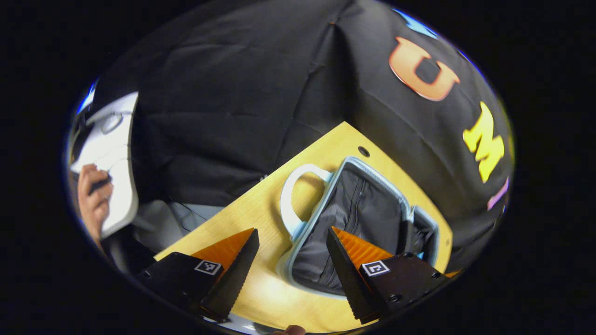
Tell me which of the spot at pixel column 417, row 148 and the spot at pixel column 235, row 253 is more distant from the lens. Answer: the spot at pixel column 417, row 148
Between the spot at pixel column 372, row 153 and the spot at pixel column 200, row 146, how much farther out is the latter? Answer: approximately 10.5 centimetres
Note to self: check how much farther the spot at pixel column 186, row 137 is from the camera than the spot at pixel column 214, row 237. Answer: approximately 38.6 centimetres
